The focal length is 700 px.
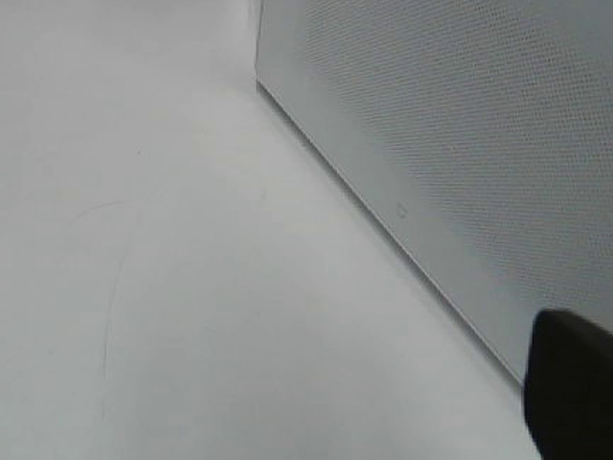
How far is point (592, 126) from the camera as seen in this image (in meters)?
0.299

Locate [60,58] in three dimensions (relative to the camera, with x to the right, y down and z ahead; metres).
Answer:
(-0.193, -0.134, 0.535)

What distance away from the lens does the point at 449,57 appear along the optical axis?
1.162ft

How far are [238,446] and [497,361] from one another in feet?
0.515

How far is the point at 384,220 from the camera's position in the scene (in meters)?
0.462

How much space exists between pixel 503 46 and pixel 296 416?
21.1 centimetres

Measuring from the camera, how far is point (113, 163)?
47.1cm

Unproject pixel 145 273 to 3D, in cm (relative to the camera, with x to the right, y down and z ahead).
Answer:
(-9.7, 2.7, 41.7)

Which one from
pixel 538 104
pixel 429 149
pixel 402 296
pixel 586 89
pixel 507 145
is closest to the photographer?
pixel 586 89

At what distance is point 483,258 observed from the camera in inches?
15.27

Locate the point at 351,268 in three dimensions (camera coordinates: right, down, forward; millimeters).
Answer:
(28, 24, 439)

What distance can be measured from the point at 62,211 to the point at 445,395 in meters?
0.257

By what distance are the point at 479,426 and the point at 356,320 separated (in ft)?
0.284

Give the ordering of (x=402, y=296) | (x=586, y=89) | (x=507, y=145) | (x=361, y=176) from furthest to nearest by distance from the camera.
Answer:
(x=361, y=176) > (x=402, y=296) > (x=507, y=145) > (x=586, y=89)

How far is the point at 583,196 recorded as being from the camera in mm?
315

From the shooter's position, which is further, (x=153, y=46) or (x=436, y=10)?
(x=153, y=46)

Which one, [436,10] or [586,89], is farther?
[436,10]

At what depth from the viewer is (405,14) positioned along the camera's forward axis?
0.370 metres

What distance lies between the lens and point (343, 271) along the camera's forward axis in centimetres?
43.7

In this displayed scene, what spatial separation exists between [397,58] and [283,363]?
0.180m

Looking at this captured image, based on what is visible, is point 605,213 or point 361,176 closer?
point 605,213

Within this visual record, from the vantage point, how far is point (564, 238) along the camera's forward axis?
0.333m

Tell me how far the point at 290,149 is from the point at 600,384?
1.341 ft
